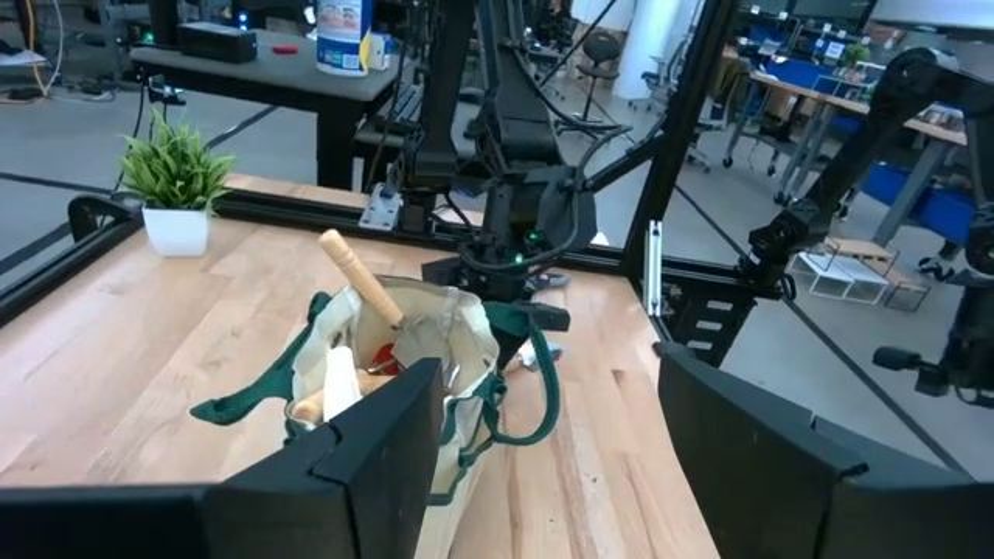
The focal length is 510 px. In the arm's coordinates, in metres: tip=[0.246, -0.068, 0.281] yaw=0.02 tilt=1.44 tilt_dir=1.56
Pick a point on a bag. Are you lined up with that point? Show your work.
Bag: pixel (477, 323)
Going straight down, the gripper lands: below the picture
Offset right in the picture ~ 0.001 m
Offset up in the picture ~ 0.247 m
Picture right, in the arm's axes = (cos(yaw), sin(yaw)) = (cos(0.02), sin(0.02)) = (1.000, 0.020)
Picture up, in the arm's axes = (-sin(yaw), cos(yaw)) = (-0.020, 1.000)
Move = offset right * picture right + offset up * picture up = 0.001 * (1.000, 0.020) + 0.247 * (-0.020, 1.000) = (-0.004, 0.247) m
Goal = tip + move = (0.246, -0.068) + (-0.004, 0.247) = (0.242, 0.179) m
Distance to move = sqrt((-0.004)**2 + 0.247**2) = 0.247 m
Lined up (within 0.02 m)? 0.247 >= 0.02, so no
